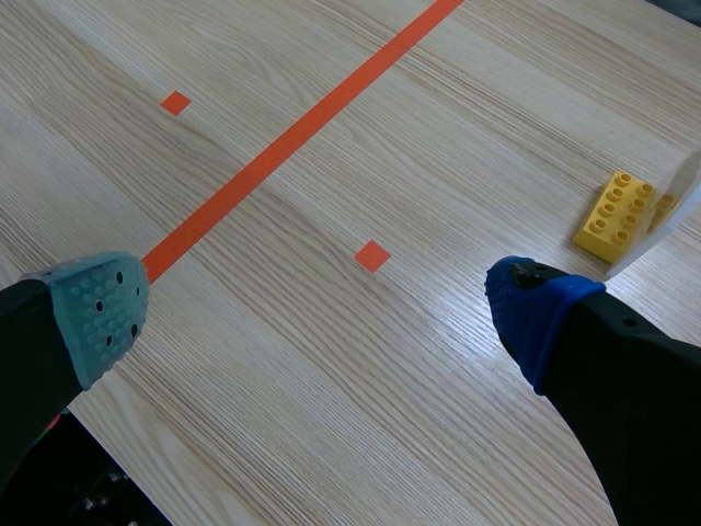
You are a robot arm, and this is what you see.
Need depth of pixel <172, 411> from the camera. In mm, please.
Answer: 273 millimeters
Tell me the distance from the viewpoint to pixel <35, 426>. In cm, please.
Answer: 8.1 centimeters
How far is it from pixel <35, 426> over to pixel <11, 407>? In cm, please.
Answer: 0.8 centimeters
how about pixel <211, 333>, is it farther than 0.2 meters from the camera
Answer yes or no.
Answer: yes
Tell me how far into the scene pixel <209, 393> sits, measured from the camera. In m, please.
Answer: 0.278 meters
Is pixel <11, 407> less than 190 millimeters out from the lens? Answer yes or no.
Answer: yes
